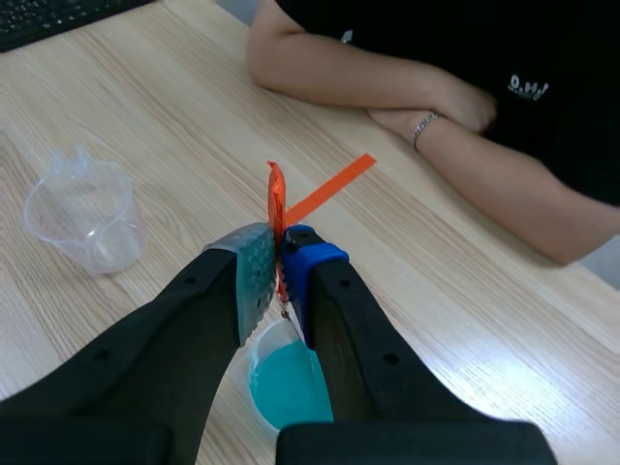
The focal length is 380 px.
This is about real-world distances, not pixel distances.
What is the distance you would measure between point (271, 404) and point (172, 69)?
1.653 feet

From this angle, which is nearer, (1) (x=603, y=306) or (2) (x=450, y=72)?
(1) (x=603, y=306)

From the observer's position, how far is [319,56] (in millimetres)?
491

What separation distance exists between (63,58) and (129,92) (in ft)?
0.44

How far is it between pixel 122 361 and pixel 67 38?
724 mm

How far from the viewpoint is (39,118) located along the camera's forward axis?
50.6cm

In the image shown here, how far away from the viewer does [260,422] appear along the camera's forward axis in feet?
1.12

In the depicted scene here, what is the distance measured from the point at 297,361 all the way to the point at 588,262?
37.1cm

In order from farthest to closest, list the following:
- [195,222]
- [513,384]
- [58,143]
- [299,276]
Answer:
1. [58,143]
2. [195,222]
3. [513,384]
4. [299,276]

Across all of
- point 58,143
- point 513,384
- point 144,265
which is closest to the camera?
point 513,384

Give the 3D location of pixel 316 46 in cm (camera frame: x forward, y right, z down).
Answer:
(48.9, 0.1, -24.0)

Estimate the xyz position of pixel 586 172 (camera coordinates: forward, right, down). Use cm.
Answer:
(38.6, 27.9, -6.0)

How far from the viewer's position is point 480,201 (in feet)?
1.52

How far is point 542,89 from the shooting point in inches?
17.24

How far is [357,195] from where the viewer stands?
47.9 cm

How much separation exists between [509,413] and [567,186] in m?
0.24

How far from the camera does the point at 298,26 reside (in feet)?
1.60

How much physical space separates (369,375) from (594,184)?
429 millimetres

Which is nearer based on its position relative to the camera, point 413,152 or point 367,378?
point 367,378

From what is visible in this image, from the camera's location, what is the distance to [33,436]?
44mm

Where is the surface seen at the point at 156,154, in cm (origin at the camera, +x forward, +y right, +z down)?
(49.0, -20.7, -9.9)

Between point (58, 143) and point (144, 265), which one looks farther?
point (58, 143)

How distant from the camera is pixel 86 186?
17.85 inches
